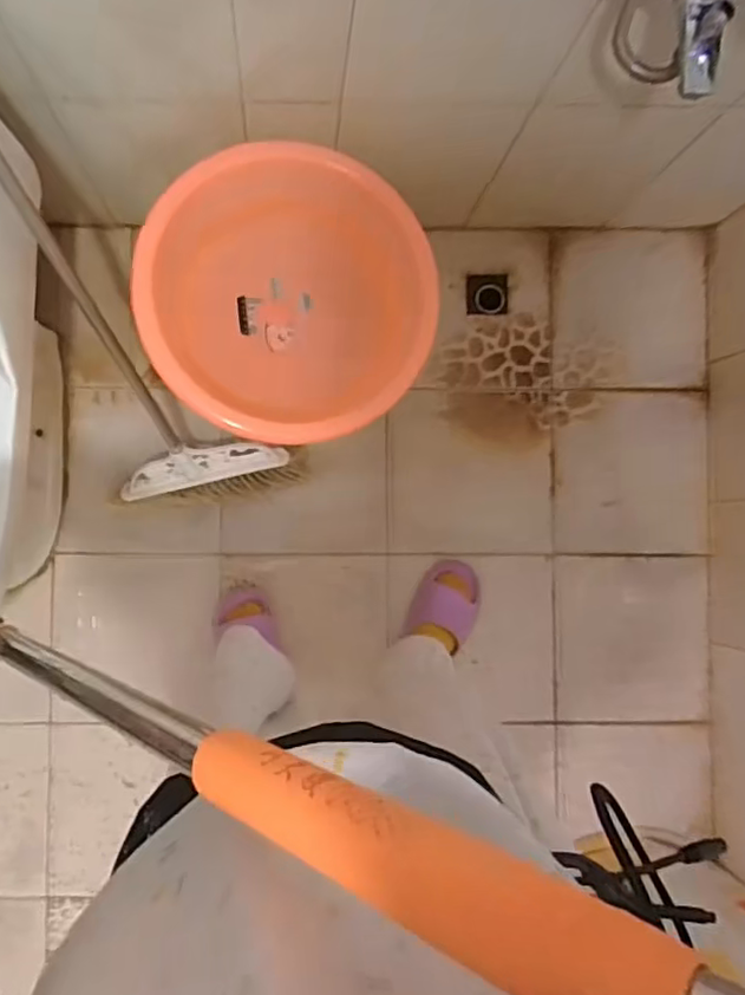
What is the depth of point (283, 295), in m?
0.826
